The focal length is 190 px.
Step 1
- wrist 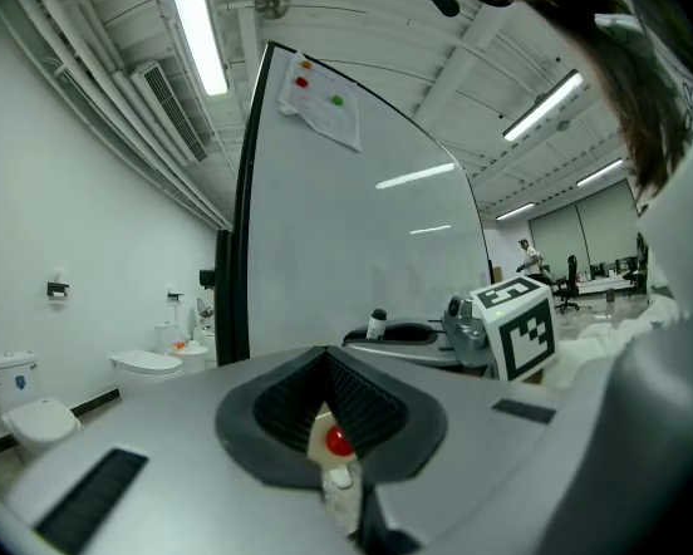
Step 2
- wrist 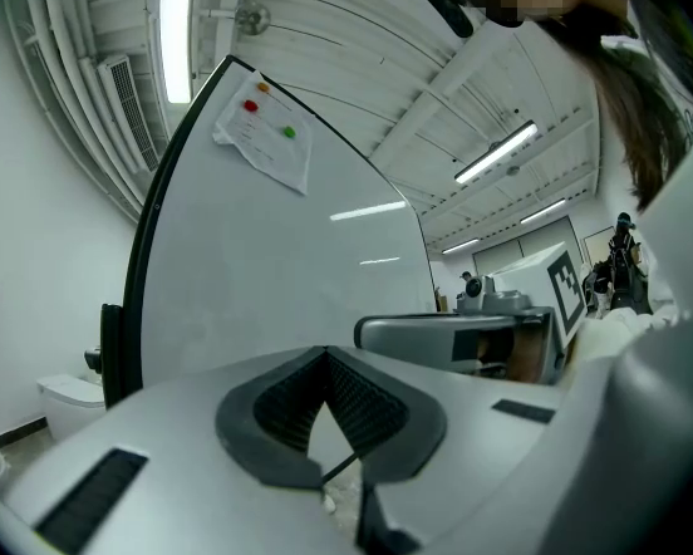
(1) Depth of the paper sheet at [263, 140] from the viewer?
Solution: 27.9 centimeters.
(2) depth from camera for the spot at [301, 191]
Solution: 34.4 centimeters.
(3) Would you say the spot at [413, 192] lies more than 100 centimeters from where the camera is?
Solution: Yes.
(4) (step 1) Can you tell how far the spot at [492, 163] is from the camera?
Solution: 243.3 centimeters.
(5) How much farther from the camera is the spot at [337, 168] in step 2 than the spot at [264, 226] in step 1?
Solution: 22.9 centimeters.
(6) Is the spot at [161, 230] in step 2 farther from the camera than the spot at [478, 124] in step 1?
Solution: No.
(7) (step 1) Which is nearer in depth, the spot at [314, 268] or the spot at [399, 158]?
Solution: The spot at [314, 268].
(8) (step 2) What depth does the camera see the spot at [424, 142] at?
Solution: 178.3 centimeters.
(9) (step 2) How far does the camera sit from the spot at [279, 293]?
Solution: 27.4 centimeters.
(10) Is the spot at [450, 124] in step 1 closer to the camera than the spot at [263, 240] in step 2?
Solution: No.
